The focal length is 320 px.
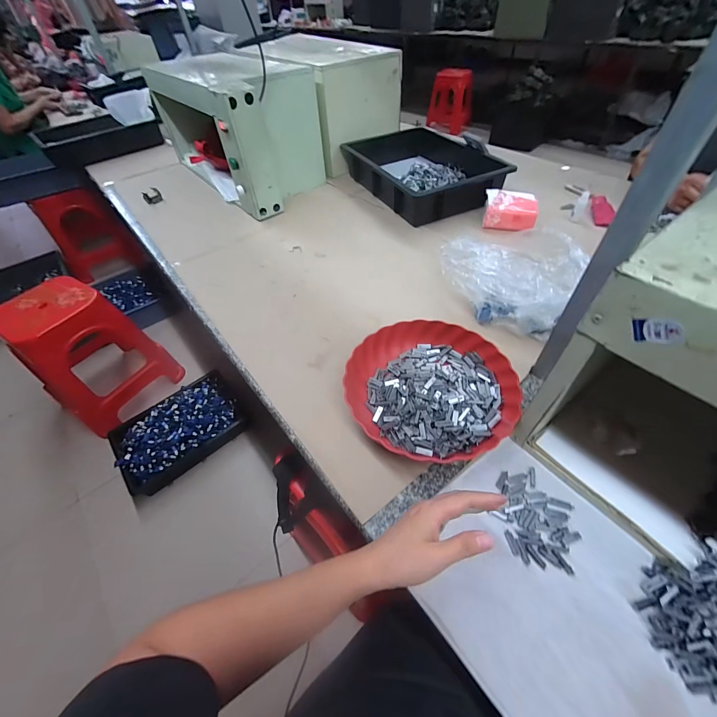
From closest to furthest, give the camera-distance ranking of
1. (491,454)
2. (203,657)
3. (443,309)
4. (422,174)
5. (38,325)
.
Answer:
1. (203,657)
2. (491,454)
3. (443,309)
4. (422,174)
5. (38,325)

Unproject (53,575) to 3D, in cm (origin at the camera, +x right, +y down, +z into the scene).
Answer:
(-95.5, 68.1, 101.9)

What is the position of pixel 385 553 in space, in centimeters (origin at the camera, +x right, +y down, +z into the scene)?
(2.4, 16.9, 28.1)

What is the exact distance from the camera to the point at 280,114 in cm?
84.2

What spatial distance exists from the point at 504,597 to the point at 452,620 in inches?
2.38

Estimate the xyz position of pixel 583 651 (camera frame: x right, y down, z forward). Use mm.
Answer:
(218, 282, 313)

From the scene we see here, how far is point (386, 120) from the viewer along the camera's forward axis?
1056 mm

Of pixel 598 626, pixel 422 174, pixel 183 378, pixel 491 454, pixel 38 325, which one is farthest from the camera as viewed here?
pixel 183 378

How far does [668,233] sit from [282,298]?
0.59 metres

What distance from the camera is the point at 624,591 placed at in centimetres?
34.0

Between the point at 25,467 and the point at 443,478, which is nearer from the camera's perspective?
the point at 443,478

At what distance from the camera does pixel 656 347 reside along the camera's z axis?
251mm

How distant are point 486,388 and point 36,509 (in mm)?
1911

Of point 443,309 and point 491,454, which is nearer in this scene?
point 491,454

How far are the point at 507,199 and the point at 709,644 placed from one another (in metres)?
0.82

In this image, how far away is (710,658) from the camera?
29.6 cm

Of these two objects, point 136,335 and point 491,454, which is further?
point 136,335

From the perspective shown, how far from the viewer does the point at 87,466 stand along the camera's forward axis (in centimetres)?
148.9

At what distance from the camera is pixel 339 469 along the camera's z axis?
45.0 centimetres

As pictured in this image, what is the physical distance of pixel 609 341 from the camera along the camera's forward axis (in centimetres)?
27.8

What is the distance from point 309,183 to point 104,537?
4.409 feet

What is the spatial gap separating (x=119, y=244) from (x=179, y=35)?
1.30 m

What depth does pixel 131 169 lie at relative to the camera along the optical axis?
1383mm
